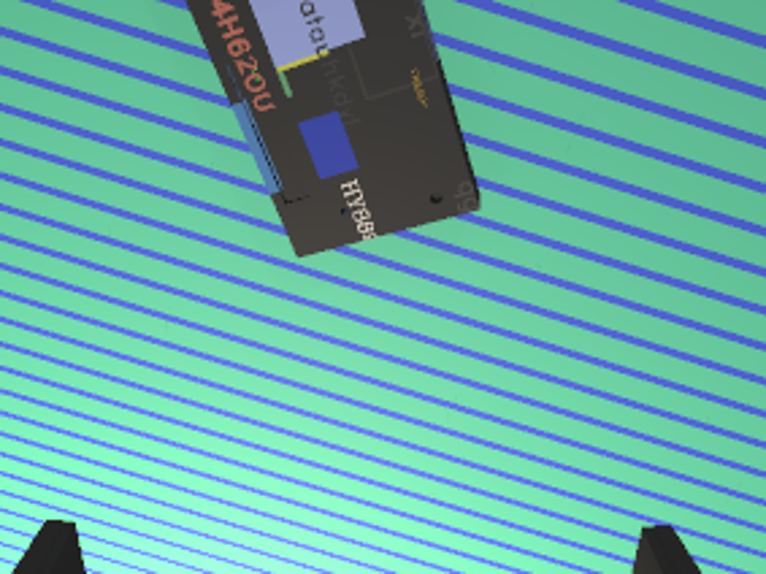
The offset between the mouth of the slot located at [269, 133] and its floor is 0.4 centimetres.
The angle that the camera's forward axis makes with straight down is 30 degrees.
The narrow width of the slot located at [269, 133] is 1.5 centimetres.
